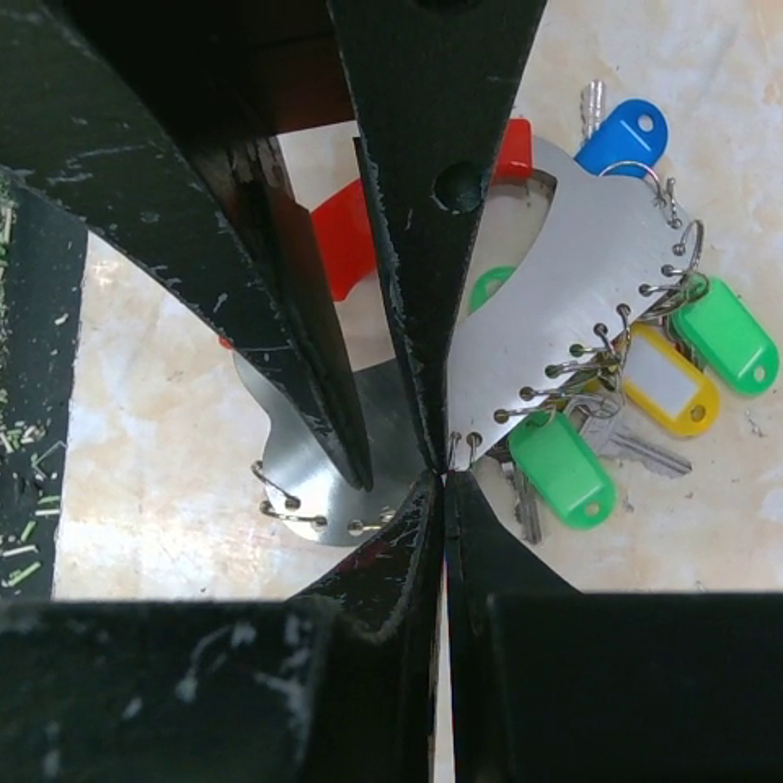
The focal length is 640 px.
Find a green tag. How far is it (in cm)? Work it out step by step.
Pixel: (553, 455)
Edges: (538, 490), (591, 449)
Apparent span = √((591 - 538)² + (490 - 449)²) = 67 px
Physical span ≈ 2.2 cm
Depth = focal length × physical span / apparent span = 640 × 2.2 / 67 = 21.0 cm
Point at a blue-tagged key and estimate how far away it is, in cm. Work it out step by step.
Pixel: (633, 134)
Edges: (602, 123), (653, 165)
Apparent span = √((653 - 602)² + (165 - 123)²) = 66 px
Physical span ≈ 2.2 cm
Depth = focal length × physical span / apparent span = 640 × 2.2 / 66 = 21.3 cm
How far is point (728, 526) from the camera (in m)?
0.229
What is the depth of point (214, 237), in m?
0.084
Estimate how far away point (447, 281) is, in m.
0.101
